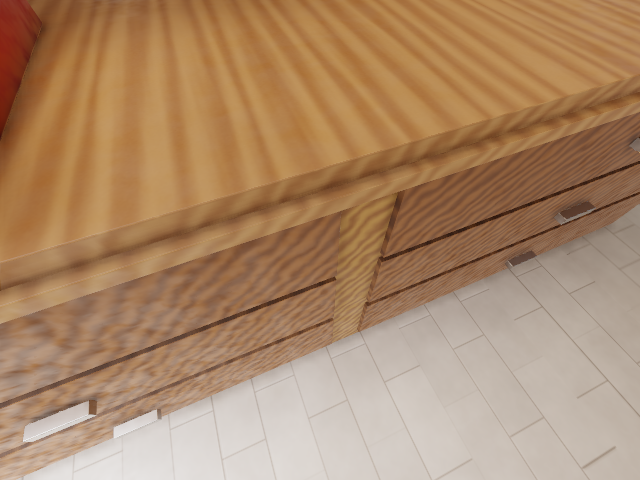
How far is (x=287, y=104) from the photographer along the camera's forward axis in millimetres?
406

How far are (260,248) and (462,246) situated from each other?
584mm

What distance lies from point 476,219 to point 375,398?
728mm

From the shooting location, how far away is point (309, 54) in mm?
491

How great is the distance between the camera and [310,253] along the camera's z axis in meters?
0.483

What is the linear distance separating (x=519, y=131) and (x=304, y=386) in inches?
39.12

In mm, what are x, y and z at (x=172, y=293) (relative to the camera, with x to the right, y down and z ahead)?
(-218, 79, 419)

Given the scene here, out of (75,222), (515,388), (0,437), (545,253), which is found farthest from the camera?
(545,253)

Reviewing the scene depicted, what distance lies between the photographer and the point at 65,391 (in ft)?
1.743

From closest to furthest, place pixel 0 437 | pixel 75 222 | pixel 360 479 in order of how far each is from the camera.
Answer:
pixel 75 222
pixel 0 437
pixel 360 479

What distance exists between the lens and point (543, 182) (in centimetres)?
63.3

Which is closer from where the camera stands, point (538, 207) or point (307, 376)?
point (538, 207)

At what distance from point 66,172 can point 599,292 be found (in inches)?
69.55

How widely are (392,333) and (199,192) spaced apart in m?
1.021

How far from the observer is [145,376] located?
0.622 meters

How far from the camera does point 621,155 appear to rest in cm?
69.0

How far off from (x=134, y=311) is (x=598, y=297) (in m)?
1.662

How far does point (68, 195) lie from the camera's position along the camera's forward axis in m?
0.313

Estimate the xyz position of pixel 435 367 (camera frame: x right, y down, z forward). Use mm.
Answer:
(433, 478, 1065)

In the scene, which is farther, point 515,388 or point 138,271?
point 515,388

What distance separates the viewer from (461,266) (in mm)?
930

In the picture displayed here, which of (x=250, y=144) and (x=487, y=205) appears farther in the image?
(x=487, y=205)

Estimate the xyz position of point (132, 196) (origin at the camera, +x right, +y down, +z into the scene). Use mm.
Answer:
(-205, -48, 311)
